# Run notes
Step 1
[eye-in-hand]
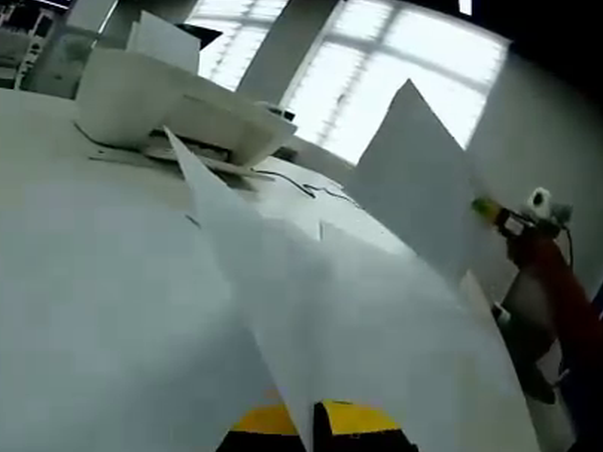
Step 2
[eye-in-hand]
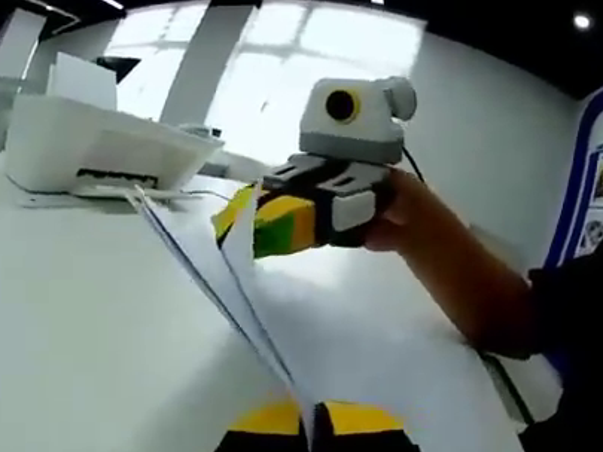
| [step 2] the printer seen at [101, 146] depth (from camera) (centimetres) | 44.2 |
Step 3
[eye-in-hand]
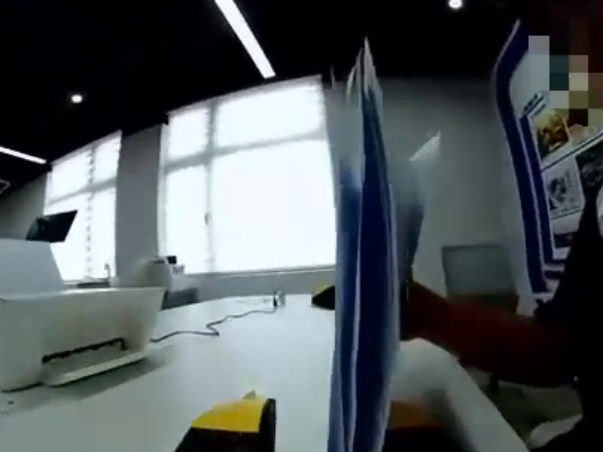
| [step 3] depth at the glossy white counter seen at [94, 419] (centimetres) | 25.7 |
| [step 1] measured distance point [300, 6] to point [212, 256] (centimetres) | 359.8 |
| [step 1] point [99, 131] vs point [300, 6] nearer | point [99, 131] |
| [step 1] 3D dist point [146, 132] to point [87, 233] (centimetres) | 30.4 |
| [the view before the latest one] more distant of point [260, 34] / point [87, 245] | point [260, 34] |
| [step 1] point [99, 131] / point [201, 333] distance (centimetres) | 39.2 |
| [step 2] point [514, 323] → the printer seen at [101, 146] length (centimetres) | 66.0 |
